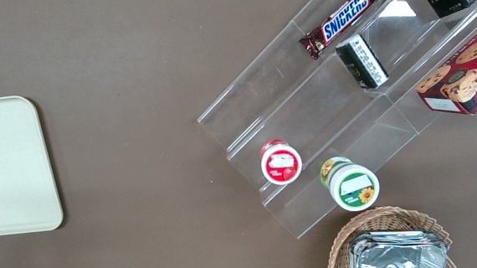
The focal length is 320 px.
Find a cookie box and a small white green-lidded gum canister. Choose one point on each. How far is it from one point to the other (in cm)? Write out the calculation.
Cookie box: pixel (466, 82), depth ≈ 35.2 cm
Small white green-lidded gum canister: pixel (353, 185), depth ≈ 38.2 cm
Offset in the image plane ≈ 16.2 cm
Depth offset = 38.2 - 35.2 = 3.0 cm
Straight-line distance = √(offset in the image plane² + depth offset²) = √(16.2² + 3.0²) = 16.5 cm
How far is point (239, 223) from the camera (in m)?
0.645
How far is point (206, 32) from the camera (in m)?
0.559
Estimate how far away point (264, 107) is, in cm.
58.7
